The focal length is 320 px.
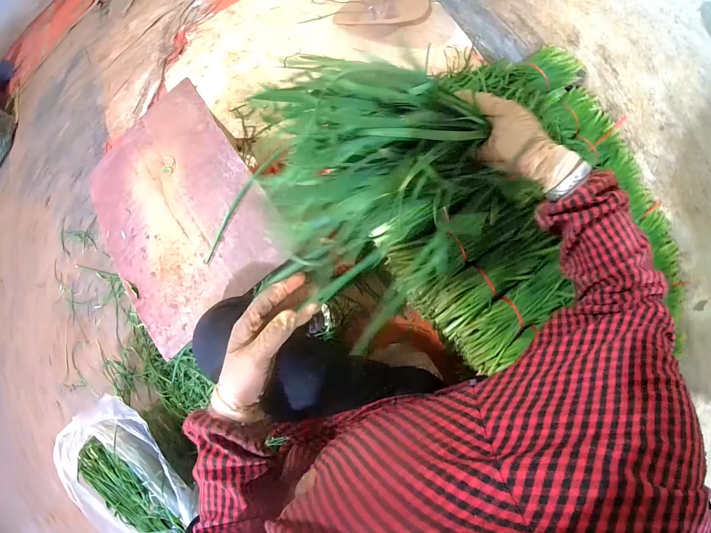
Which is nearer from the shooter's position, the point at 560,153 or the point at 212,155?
the point at 560,153

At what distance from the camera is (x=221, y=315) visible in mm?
388

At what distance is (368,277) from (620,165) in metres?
0.706

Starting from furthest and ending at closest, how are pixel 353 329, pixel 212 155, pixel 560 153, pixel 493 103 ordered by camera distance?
pixel 353 329, pixel 212 155, pixel 493 103, pixel 560 153

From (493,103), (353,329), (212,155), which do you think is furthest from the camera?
(353,329)

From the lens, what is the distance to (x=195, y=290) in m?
0.485

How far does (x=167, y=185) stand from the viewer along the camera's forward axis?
49.6 centimetres

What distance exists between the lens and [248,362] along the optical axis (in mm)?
285

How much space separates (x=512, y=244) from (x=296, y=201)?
41.0cm

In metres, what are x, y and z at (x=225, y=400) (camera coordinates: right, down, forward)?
(-0.134, 0.134, 0.285)

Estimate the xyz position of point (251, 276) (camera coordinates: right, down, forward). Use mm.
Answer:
(-166, 14, 489)

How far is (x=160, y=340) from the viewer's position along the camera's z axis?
488 mm

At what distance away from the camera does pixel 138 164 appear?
0.499 metres

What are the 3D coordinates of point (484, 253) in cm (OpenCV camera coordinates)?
(23.5, -2.5, 55.0)

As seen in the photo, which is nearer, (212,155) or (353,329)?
(212,155)

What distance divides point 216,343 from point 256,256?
158 mm

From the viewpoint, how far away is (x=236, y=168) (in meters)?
0.489

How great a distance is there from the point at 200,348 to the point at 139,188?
0.353m

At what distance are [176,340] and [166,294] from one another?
0.271 feet

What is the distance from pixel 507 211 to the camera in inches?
20.32

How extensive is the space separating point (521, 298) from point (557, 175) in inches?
13.01

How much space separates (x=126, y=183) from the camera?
0.499 m

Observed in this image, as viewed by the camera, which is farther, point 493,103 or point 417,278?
point 417,278
